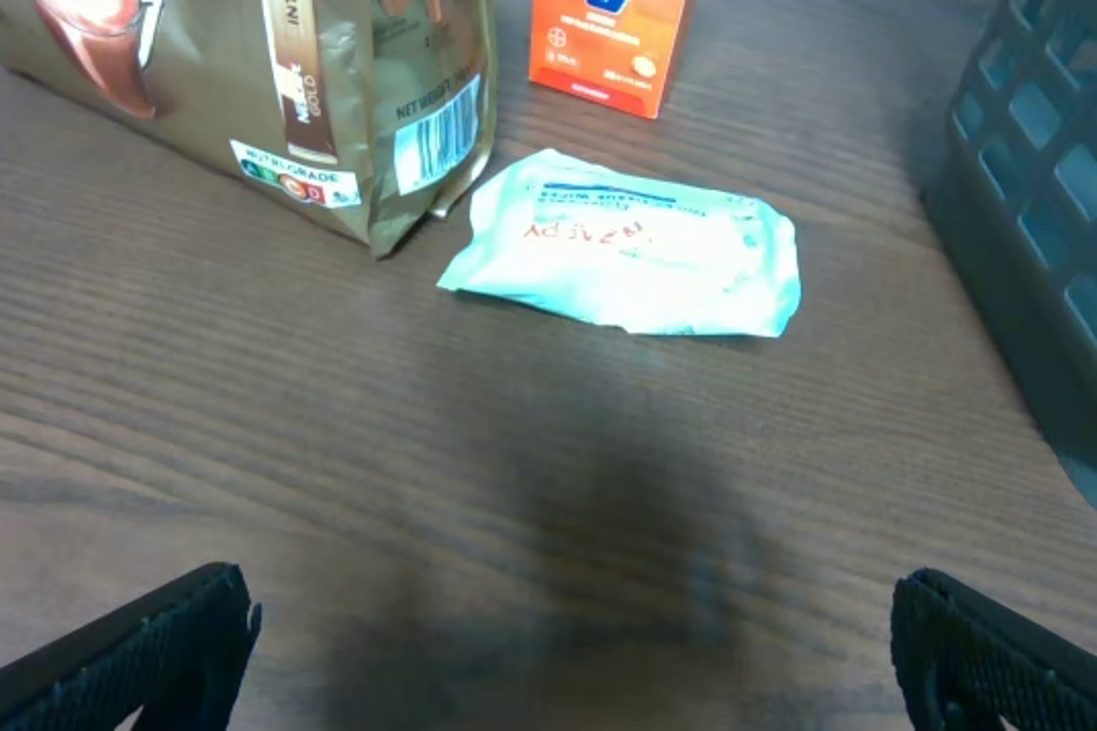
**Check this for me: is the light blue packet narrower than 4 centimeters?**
No

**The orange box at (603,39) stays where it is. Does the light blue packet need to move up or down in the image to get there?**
up

